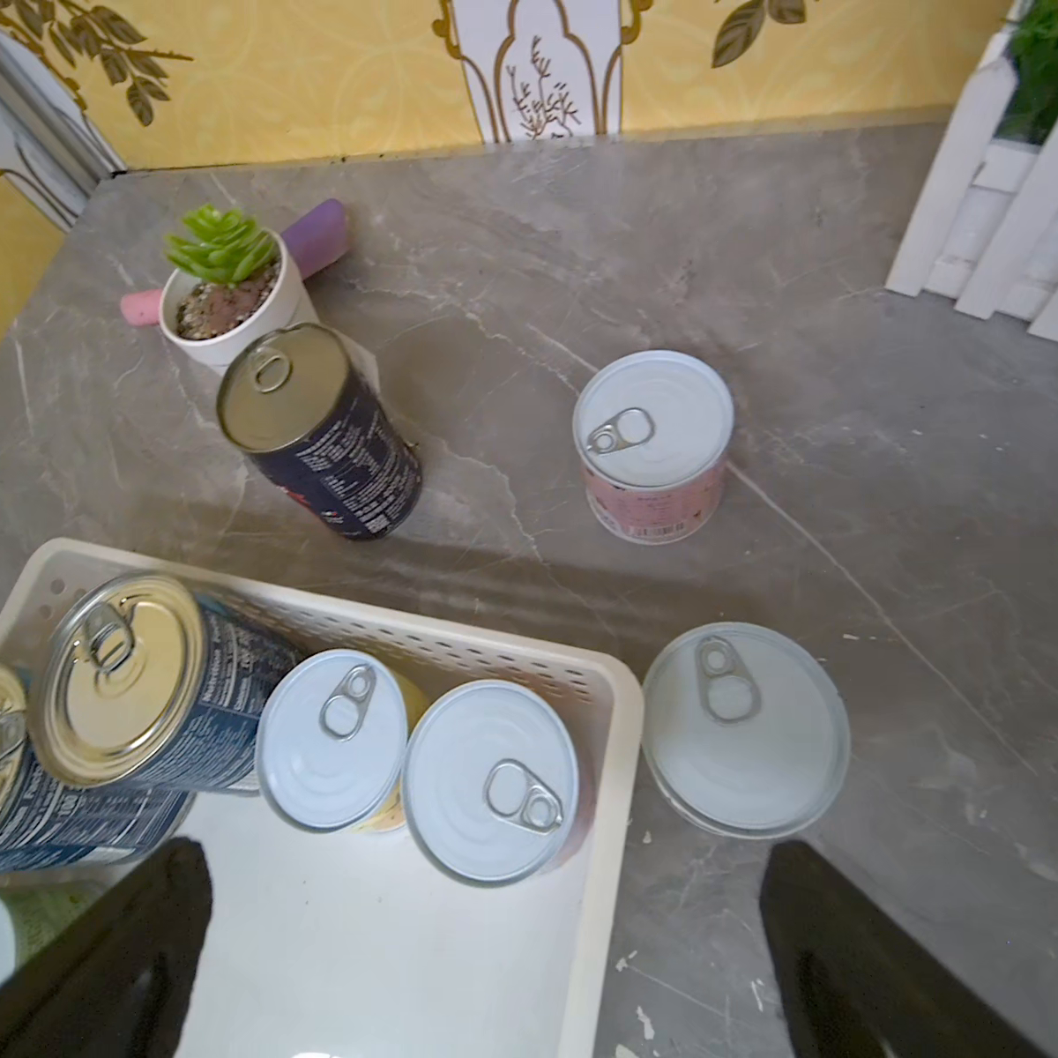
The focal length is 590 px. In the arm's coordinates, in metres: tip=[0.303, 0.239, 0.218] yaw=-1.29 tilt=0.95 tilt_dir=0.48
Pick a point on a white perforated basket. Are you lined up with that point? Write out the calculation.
White perforated basket: at (359, 957)
Where the gripper would land if lowered vertically: (596, 860)
Error right in the picture ~ -0.117 m
Error up in the picture ~ -0.040 m
Picture right, in the arm's axes = (cos(yaw), sin(yaw)) = (cos(-1.29), sin(-1.29)) = (0.277, -0.961)
Picture up, in the arm's axes = (-sin(yaw), cos(yaw)) = (0.961, 0.277)
Move = error right * picture right + error up * picture up = -0.117 * (0.277, -0.961) + (-0.040) * (0.961, 0.277) = (-0.071, 0.101) m
Goal = tip + move = (0.303, 0.239) + (-0.071, 0.101) = (0.232, 0.340) m
Distance to move = sqrt((-0.071)**2 + 0.101**2) = 0.123 m
Lined up (within 0.02 m)? 0.123 >= 0.02, so no
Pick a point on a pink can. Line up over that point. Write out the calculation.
Pink can: at (652, 413)
Where the gripper would land if lowered vertically: (596, 860)
Error right in the picture ~ 0.049 m
Error up in the picture ~ 0.186 m
Picture right, in the arm's axes = (cos(yaw), sin(yaw)) = (cos(-1.29), sin(-1.29)) = (0.277, -0.961)
Picture up, in the arm's axes = (-sin(yaw), cos(yaw)) = (0.961, 0.277)
Move = error right * picture right + error up * picture up = 0.049 * (0.277, -0.961) + 0.186 * (0.961, 0.277) = (0.192, 0.004) m
Goal = tip + move = (0.303, 0.239) + (0.192, 0.004) = (0.495, 0.243) m
Distance to move = sqrt(0.192**2 + 0.004**2) = 0.192 m
Lined up already (within 0.02 m)? 0.192 >= 0.02, so no
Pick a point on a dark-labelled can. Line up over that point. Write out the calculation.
Dark-labelled can: at (300, 409)
Where the gripper would land if lowered vertically: (596, 860)
Error right in the picture ~ -0.118 m
Error up in the picture ~ 0.185 m
Picture right, in the arm's axes = (cos(yaw), sin(yaw)) = (cos(-1.29), sin(-1.29)) = (0.277, -0.961)
Picture up, in the arm's axes = (-sin(yaw), cos(yaw)) = (0.961, 0.277)
Move = error right * picture right + error up * picture up = -0.118 * (0.277, -0.961) + 0.185 * (0.961, 0.277) = (0.145, 0.165) m
Goal = tip + move = (0.303, 0.239) + (0.145, 0.165) = (0.448, 0.404) m
Distance to move = sqrt(0.145**2 + 0.165**2) = 0.220 m
Lined up already (within 0.02 m)? 0.220 >= 0.02, so no
